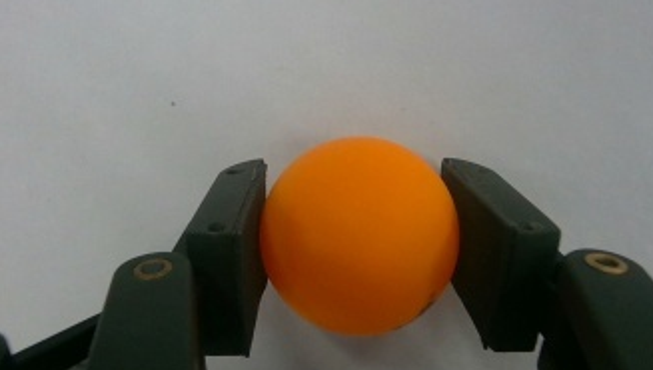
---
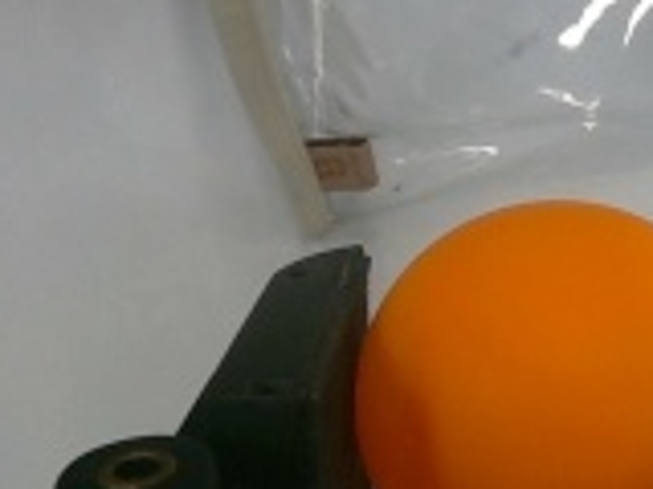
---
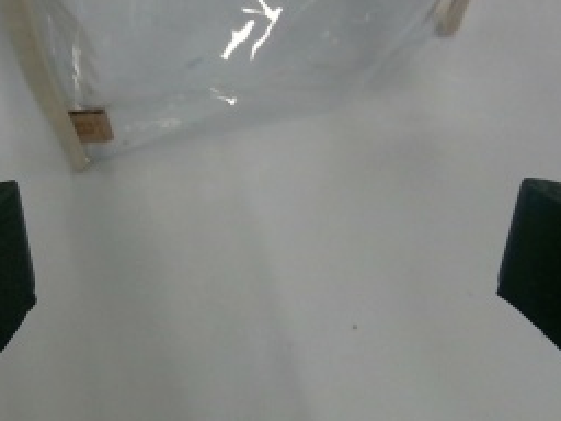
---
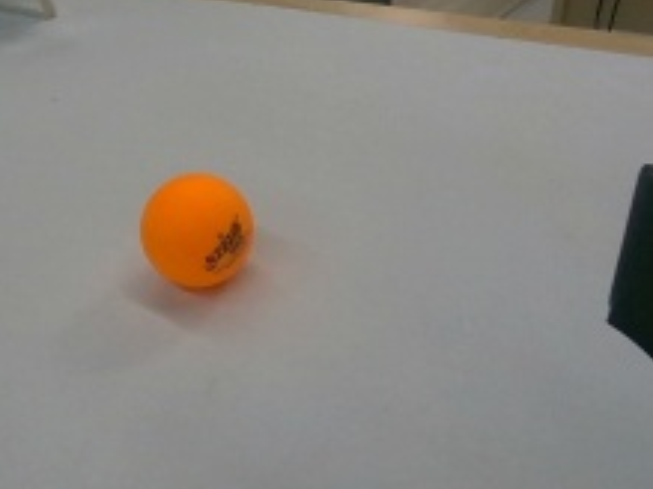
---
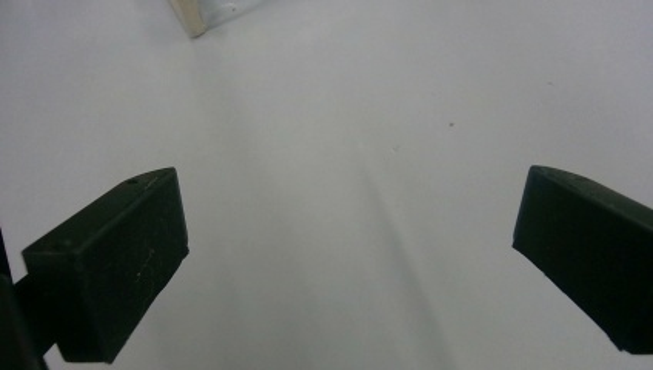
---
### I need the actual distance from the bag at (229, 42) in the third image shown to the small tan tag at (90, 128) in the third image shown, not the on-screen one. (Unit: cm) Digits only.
10.2

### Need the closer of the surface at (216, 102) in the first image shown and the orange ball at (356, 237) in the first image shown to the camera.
orange ball at (356, 237) in the first image shown

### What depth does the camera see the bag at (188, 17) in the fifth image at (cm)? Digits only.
21.2

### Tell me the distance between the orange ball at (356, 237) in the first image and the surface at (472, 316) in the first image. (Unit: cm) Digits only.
2.8

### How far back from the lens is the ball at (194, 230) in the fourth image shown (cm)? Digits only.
21.0

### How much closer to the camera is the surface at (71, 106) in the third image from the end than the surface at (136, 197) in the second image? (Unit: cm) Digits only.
10.9

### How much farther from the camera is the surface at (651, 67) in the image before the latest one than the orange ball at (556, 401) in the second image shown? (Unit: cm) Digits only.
29.9

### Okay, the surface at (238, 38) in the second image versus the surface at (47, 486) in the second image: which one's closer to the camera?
surface at (238, 38) in the second image

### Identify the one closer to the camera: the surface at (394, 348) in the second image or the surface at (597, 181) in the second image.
surface at (394, 348) in the second image

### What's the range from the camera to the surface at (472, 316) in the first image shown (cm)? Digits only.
8.4

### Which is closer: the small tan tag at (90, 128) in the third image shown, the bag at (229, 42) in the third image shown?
small tan tag

